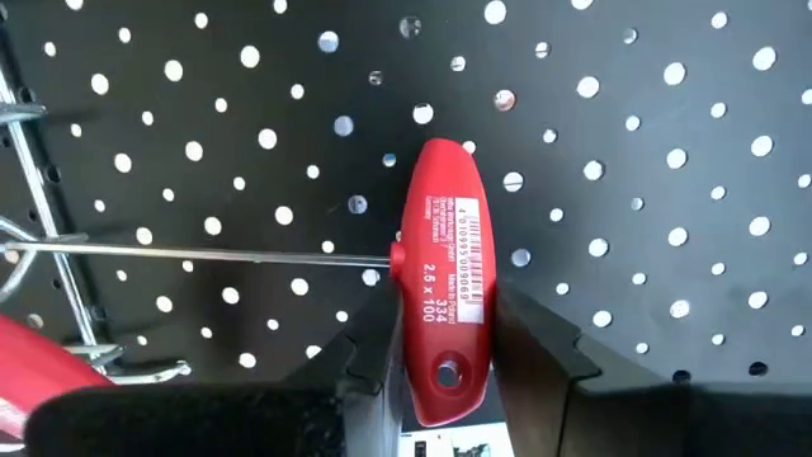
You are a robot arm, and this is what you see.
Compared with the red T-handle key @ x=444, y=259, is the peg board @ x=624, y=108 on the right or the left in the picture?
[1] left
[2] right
2
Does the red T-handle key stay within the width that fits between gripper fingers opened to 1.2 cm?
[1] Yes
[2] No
2
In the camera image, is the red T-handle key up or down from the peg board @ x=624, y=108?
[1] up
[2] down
2
